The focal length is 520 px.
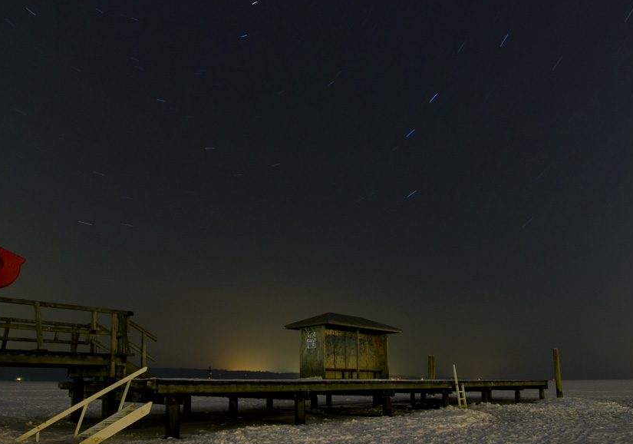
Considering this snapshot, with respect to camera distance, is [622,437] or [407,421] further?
[407,421]

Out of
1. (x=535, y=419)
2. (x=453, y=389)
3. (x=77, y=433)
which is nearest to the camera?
(x=77, y=433)

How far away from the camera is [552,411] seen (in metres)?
21.8

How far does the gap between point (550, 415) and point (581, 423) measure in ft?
9.47

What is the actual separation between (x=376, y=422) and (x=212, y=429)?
502cm

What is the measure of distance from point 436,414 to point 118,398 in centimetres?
1070

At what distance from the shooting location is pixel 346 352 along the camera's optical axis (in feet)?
76.7

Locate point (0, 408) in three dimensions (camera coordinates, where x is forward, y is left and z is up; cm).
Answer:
(2805, 1696, -999)

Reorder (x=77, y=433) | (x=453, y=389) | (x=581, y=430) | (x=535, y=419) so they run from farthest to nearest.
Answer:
(x=453, y=389), (x=535, y=419), (x=581, y=430), (x=77, y=433)

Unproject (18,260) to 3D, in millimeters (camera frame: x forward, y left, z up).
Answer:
(13348, 7655, -1002)

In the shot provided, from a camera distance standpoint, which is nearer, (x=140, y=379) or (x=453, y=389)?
(x=140, y=379)

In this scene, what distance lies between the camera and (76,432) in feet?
41.0

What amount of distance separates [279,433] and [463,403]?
12.6 m

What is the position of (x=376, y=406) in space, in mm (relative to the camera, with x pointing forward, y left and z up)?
(24302, -2767, -8554)

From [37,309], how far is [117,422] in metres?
3.76

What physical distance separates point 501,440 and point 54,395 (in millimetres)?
43910

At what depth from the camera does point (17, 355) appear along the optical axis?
12993 mm

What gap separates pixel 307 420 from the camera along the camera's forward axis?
17.4m

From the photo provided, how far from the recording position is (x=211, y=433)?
14.0 meters

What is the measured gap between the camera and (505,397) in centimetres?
3375

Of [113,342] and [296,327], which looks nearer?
[113,342]

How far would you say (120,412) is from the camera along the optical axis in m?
12.6

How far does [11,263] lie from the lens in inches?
518
